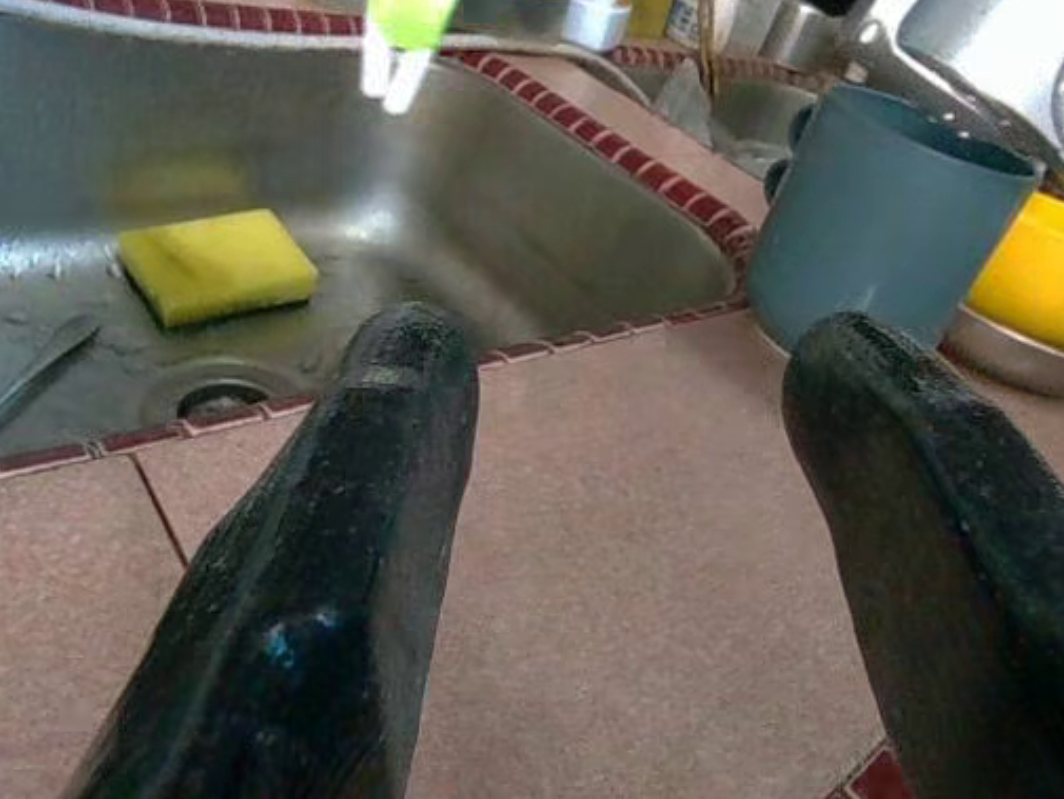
For the yellow sponge and the cup at (894, 207), whose distance to the camera is larger?
yellow sponge

Give an estimate of the distance between the cup at (894, 207) and the yellow sponge at (201, 270). Give it in metres. Leave out the unit.
0.385

What length does the yellow sponge have (metres)? Leave out the unit.
0.096

